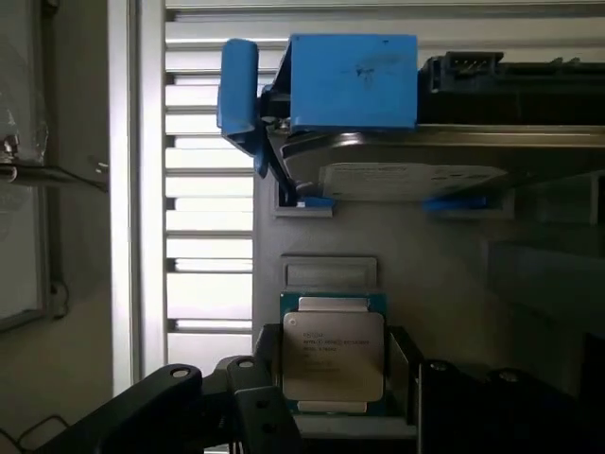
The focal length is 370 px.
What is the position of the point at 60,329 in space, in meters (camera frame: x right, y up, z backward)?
(-0.716, -0.292, -1.095)

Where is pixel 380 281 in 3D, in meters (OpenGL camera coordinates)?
(0.049, -0.031, -0.230)

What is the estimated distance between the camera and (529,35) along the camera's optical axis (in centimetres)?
23.0

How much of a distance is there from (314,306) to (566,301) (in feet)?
0.343

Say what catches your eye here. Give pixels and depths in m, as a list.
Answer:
- cpu [334,355]: 0.140 m

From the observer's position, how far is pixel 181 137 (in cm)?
24.2

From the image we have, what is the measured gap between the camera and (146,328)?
0.246 meters

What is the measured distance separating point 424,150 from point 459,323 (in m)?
0.172

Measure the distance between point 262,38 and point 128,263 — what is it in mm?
169

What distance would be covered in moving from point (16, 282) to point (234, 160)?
3.375 ft

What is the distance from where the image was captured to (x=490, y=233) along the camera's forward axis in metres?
0.226

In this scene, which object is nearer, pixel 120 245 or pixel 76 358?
pixel 120 245

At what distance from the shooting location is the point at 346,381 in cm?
13.9

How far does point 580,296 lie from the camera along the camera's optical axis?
143mm

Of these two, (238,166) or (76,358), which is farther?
(76,358)

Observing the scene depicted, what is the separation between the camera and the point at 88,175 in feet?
3.451

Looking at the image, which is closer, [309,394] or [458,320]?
[309,394]

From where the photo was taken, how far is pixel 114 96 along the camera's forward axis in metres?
0.239
